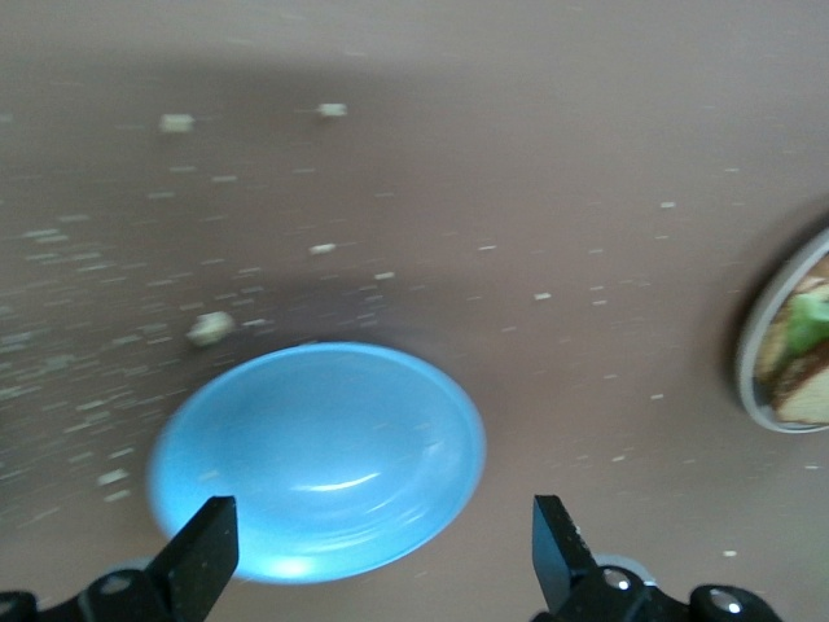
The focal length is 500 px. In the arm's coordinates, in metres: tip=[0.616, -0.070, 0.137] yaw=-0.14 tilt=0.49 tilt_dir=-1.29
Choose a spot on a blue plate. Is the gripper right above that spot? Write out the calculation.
Blue plate: at (346, 447)
Where the gripper would land: (344, 297)
Offset right in the picture ≈ -0.010 m
Offset up in the picture ≈ -0.108 m
Picture right, in the arm's axes = (cos(yaw), sin(yaw)) = (cos(-0.14), sin(-0.14)) = (0.990, -0.140)
Picture up, in the arm's axes = (-sin(yaw), cos(yaw)) = (0.140, 0.990)
Move = offset right × picture right + offset up × picture up = -0.010 × (0.990, -0.140) + (-0.108) × (0.140, 0.990) = (-0.025, -0.106) m
Goal = tip + move = (0.616, -0.070) + (-0.025, -0.106) = (0.591, -0.176) m
Length of the move = √((-0.025)² + (-0.106)²) = 0.109 m
Lined up (within 0.02 m)? 0.109 ≥ 0.02, so no
